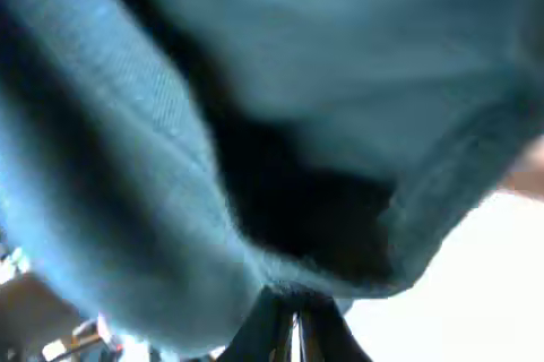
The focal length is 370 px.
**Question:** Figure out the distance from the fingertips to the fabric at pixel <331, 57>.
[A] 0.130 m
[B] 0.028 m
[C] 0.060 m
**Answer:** C

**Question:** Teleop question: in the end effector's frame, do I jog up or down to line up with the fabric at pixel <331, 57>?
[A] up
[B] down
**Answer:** A

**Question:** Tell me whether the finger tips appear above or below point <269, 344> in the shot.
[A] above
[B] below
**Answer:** A

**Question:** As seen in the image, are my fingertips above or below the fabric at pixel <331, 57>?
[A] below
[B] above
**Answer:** A

